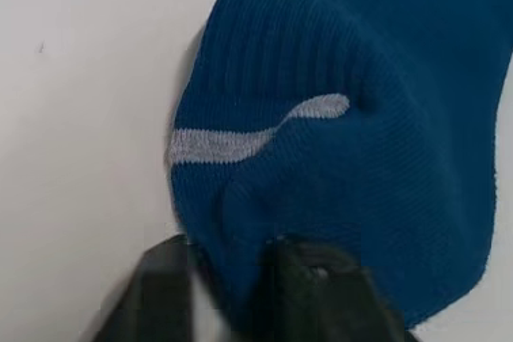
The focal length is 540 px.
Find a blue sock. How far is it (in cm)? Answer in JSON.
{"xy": [339, 105], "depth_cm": 11.1}
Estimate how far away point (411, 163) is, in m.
0.105
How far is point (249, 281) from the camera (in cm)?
9.6
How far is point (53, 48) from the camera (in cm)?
12.0
